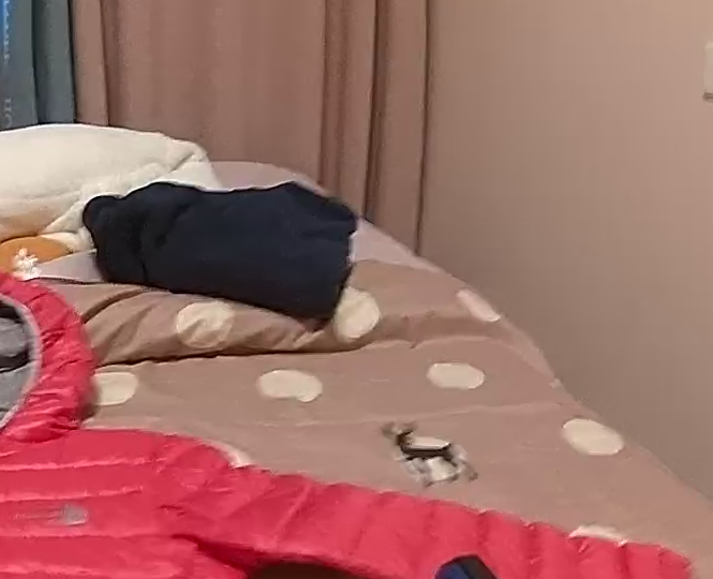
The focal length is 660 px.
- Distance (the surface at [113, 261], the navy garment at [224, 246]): 13.1 centimetres
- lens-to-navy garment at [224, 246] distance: 73.9 centimetres
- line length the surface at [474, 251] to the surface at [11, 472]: 123.7 centimetres
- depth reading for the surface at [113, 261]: 72.4 centimetres
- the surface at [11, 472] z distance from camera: 43.0 centimetres
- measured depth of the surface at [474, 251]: 152.5 centimetres
